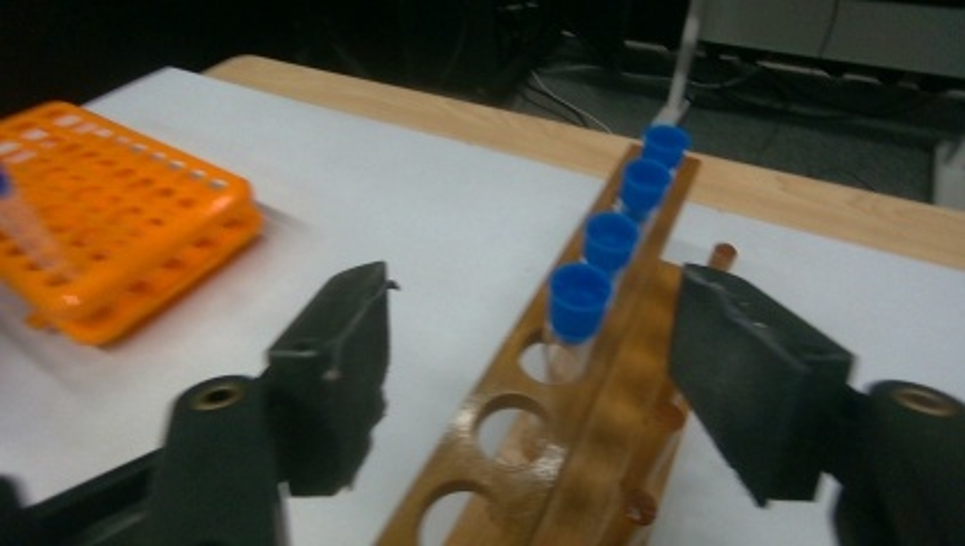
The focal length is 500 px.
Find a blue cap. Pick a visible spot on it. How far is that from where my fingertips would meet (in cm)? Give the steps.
Where the fingertips would meet: at (520, 301), depth ≈ 11.2 cm
Blue cap: at (581, 290), depth ≈ 13.4 cm
Ahead = object depth - fingertip depth = 13.4 - 11.2 = 2.2 cm
Right of the fingertips ≈ 1.8 cm
Down from the fingertips ≈ -0.2 cm
Distance = √(ahead² + right² + down²) = √(2.2² + 1.8² + (-0.2)²) = 2.8 cm
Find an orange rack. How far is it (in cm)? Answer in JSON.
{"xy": [142, 217], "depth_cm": 28.9}
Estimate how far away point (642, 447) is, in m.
0.21
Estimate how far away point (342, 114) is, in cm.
46.2
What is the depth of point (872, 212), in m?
0.36
